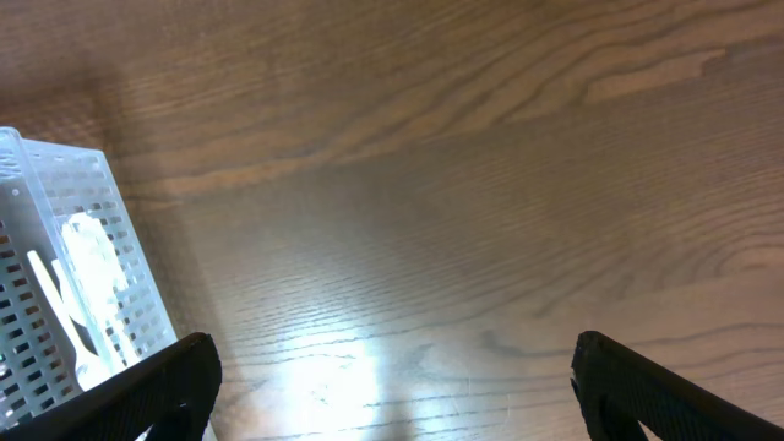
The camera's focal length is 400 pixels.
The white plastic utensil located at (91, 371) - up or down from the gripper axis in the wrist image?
down
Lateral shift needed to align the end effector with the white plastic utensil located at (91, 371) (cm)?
left 27.9 centimetres
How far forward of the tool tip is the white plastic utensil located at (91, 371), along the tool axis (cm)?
20.1 centimetres
